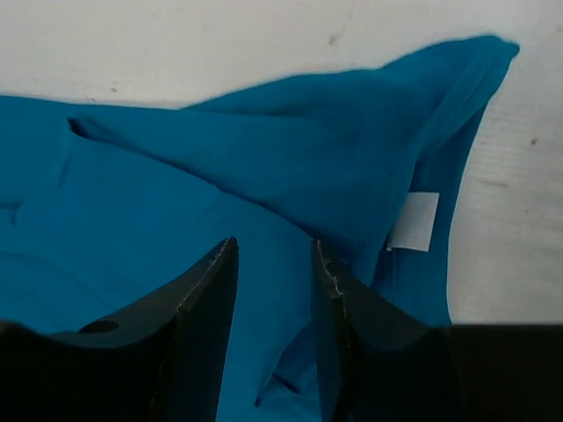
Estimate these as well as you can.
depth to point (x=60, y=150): 0.247 m
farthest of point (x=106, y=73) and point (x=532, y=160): Point (x=106, y=73)
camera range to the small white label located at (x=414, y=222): 0.190 m
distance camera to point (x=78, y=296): 0.255 m
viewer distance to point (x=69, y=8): 0.238 m
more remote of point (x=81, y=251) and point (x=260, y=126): Point (x=81, y=251)
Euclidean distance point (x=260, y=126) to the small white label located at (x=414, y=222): 0.085 m
